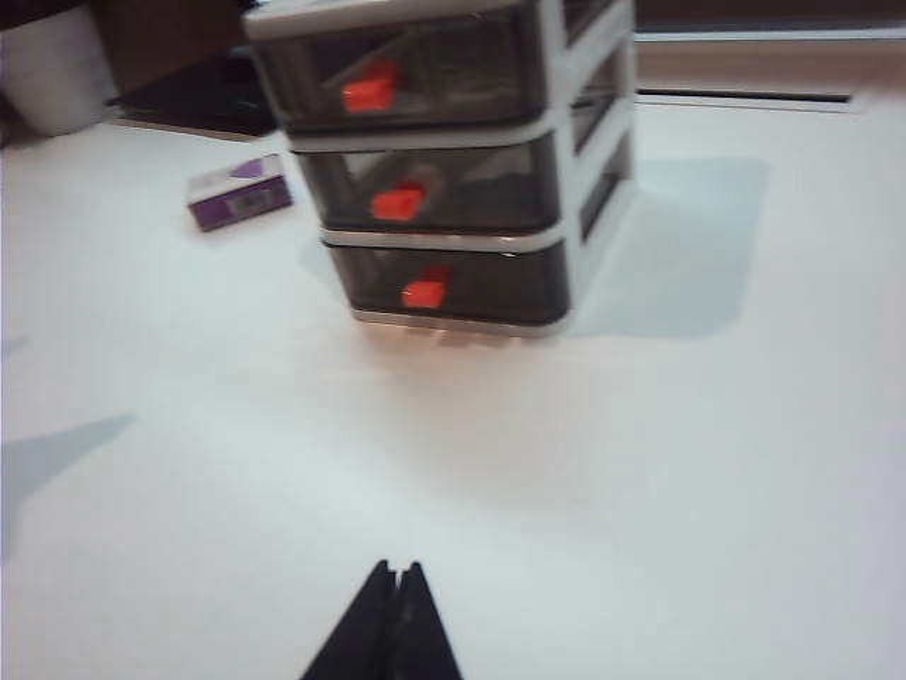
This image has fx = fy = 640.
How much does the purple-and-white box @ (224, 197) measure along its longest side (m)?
0.073
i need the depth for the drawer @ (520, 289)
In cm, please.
30.2
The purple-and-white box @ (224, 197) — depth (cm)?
48.6
